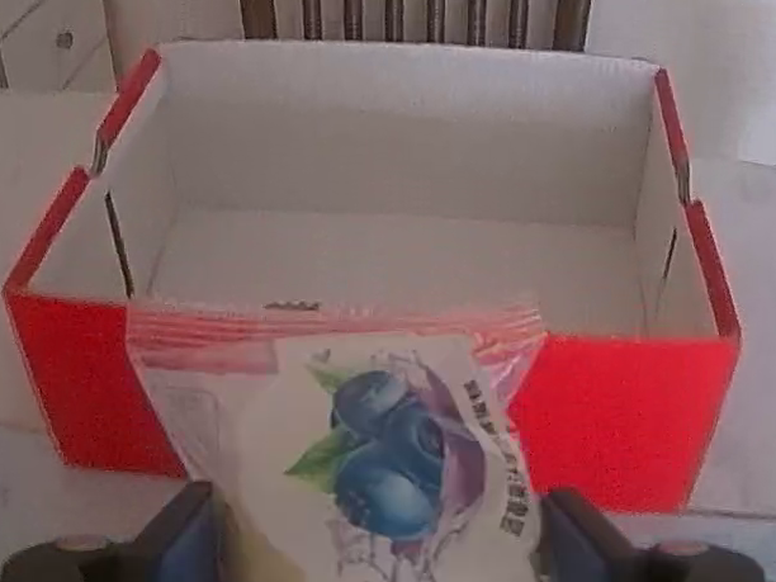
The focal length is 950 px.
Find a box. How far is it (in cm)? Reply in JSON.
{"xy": [250, 169], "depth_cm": 53.1}
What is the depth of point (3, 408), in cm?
43.4
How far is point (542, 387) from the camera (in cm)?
33.5
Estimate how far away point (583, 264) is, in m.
0.51
